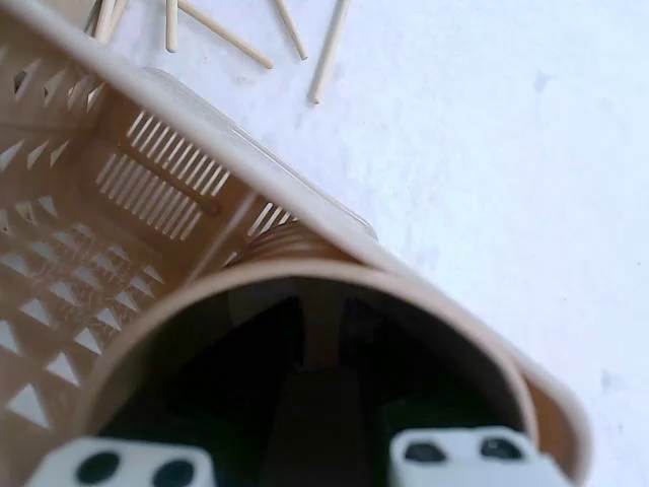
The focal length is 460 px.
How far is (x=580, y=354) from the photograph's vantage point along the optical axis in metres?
0.26

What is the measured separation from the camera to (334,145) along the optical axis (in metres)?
0.24

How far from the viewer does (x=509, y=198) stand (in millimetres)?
262

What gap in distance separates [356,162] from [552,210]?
0.399ft

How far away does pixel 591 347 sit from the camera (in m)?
0.27

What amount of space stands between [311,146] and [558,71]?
0.17 metres

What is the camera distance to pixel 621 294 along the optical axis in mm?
279

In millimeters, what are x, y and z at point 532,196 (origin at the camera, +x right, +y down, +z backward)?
(115, -28, -267)

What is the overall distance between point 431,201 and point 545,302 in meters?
0.09

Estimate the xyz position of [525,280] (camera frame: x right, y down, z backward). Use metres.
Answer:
(0.107, 0.021, -0.259)

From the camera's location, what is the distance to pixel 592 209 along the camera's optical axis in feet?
0.92

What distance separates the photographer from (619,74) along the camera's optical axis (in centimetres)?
30.0

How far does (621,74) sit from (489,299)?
0.600 ft

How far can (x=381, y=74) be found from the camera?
24.9 cm
